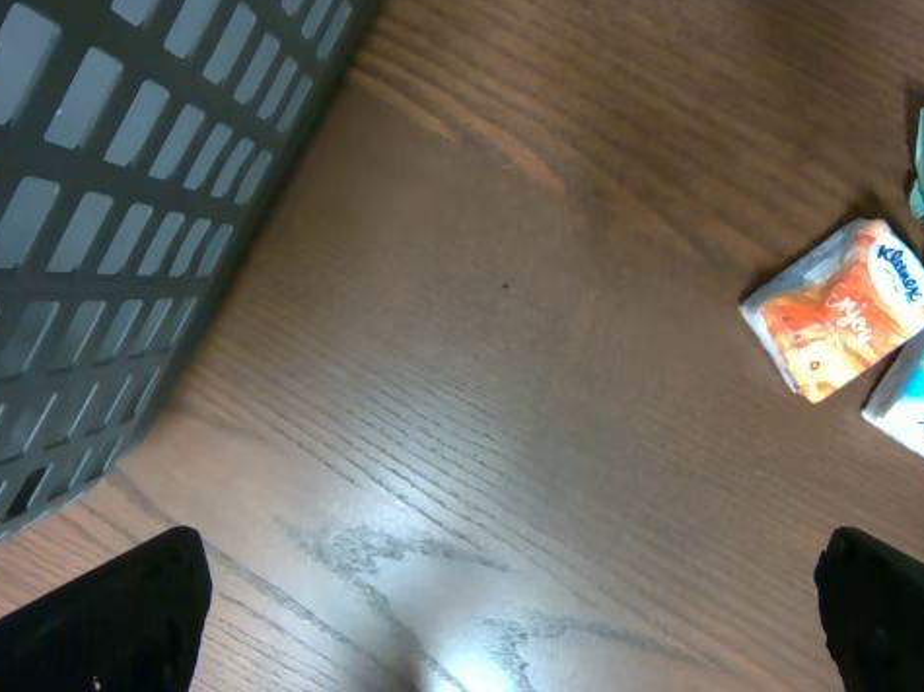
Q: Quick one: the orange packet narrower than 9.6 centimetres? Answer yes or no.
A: yes
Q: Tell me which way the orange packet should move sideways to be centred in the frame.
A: left
